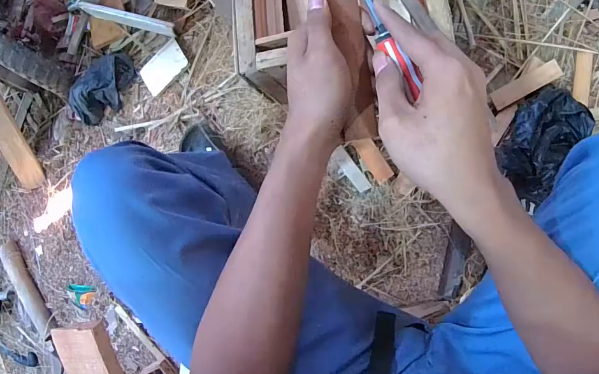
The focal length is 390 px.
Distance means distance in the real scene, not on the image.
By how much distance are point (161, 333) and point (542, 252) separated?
0.34 meters

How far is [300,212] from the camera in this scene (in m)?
0.32

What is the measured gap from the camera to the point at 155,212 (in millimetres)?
323

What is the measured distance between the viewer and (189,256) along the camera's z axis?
34.3cm

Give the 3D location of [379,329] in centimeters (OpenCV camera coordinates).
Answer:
(9.1, 17.4, 44.9)

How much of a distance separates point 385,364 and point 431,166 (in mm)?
279

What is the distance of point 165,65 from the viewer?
0.86 m

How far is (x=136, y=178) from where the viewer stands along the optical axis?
0.32 metres

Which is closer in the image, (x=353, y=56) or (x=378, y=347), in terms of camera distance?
(x=353, y=56)

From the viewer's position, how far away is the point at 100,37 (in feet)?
2.86

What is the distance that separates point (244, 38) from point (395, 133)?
0.33 metres

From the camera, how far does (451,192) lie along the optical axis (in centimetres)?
24.1

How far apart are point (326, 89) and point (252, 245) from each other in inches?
5.28

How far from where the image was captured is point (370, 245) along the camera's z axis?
0.73 meters

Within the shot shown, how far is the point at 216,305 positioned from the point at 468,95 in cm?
25.0

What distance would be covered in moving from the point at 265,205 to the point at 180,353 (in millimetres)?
187

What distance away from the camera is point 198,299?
1.118 feet

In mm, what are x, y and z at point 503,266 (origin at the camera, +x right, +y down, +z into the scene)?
(141, 58, 247)

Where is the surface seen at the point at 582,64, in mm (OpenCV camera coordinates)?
(555, -246, 605)
